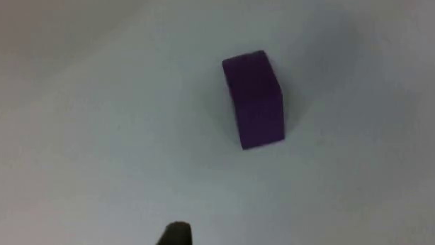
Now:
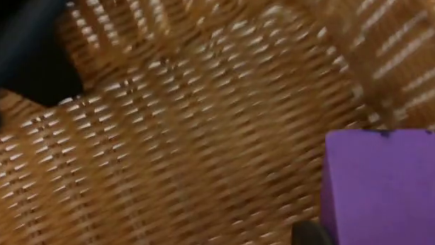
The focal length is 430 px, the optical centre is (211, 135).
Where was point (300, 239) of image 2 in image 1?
on the gripper
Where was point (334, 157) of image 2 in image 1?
moved
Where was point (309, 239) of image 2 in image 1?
on the gripper
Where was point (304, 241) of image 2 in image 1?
on the gripper
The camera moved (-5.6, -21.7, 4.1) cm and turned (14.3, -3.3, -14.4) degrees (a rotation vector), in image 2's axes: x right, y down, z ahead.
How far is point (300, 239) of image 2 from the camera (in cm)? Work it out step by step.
Match in image 1: it moves with the camera, so can't triangulate
Depth by eye ≈ 10.5 cm
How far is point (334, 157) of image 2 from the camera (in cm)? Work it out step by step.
Match in image 1: it moved, so can't triangulate
Depth by eye ≈ 11.3 cm
